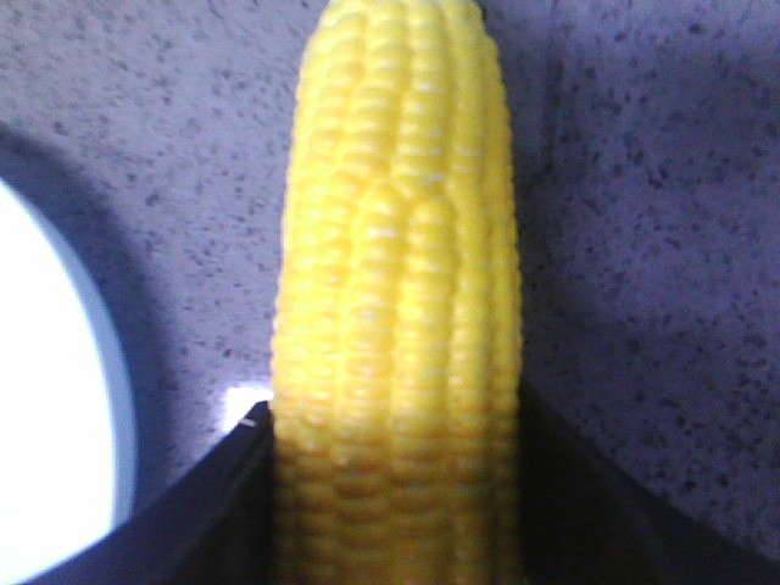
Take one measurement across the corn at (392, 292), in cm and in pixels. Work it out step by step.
Real size ≈ 4.1 cm
Edges: (279, 293), (518, 292)
Size in pixels = √((518 - 279)² + (293 - 292)²) = 239 px
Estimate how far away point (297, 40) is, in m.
0.159
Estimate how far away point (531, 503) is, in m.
0.076
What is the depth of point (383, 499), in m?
0.087
